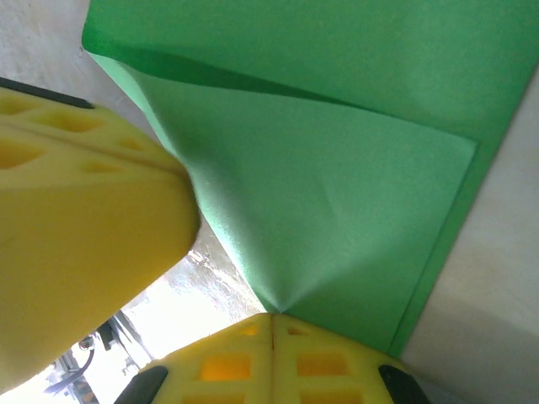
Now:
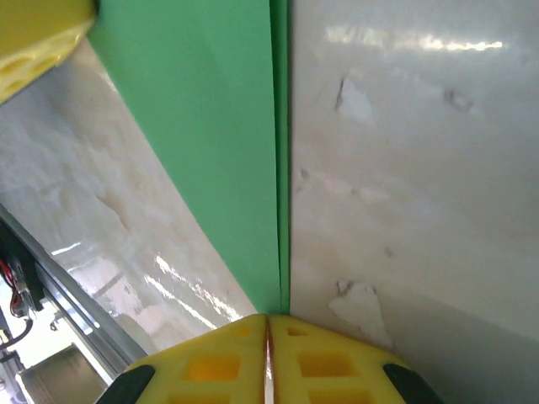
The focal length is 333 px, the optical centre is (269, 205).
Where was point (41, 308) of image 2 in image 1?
[109, 348]
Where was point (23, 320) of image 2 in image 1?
[88, 351]
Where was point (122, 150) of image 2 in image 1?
hidden
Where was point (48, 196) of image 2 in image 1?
hidden
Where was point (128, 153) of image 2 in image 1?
hidden
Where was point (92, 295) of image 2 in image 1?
hidden
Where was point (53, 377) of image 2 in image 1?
out of view
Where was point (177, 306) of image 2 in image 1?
out of view
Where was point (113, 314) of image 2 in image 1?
out of view
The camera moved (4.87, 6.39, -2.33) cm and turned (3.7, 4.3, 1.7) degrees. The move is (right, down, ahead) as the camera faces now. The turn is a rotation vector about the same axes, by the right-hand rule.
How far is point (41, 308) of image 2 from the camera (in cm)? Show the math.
In image 1: (109, 348)
Lens distortion: small
With the camera's turn undone = (109, 348) rotated by (-3.7, -4.3, -1.7) degrees = (76, 386)
Disparity in y = 386 - 308 = 78 px
Pixels from centre = 386 - 205 = 181 px
Depth = (focal length · move down - pixels from centre · move ahead) / disparity = (333 · 6.39 - 181 · (-2.33)) / 78 = (2127.87 - (-421.73)) / 78 = 2549.6 / 78 = 32.7 cm
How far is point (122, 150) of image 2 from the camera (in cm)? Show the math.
In image 1: hidden, so can't triangulate
Depth by eye ≈ 11.7 cm
